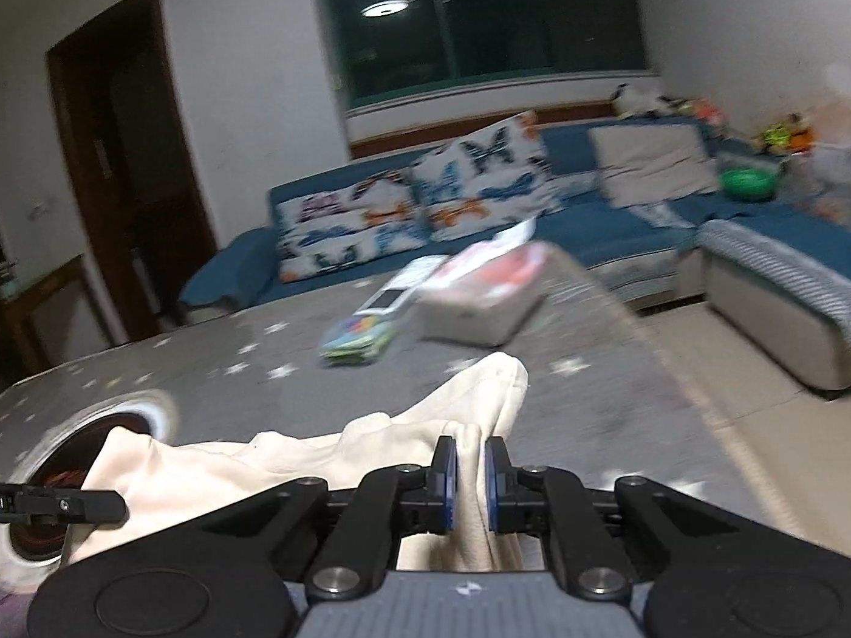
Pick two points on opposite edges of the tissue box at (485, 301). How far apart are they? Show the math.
Real span ≈ 12.5 cm
Opposite edges: (420, 320), (542, 285)
Apparent span = sqrt((542 - 420)^2 + (320 - 285)^2) = 127 px
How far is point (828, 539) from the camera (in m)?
0.169
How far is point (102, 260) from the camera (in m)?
1.960
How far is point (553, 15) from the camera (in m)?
2.360
